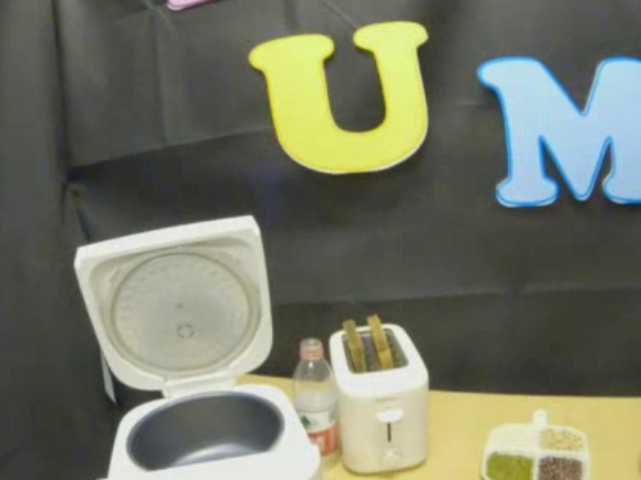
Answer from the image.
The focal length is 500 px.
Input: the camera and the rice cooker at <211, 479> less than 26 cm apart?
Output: no
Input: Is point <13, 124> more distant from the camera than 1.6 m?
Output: no
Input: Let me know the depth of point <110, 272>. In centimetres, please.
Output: 60.2
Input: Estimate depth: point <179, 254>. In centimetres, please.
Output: 62.7
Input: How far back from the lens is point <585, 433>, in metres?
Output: 0.684
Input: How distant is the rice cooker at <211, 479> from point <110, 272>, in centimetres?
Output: 33.2
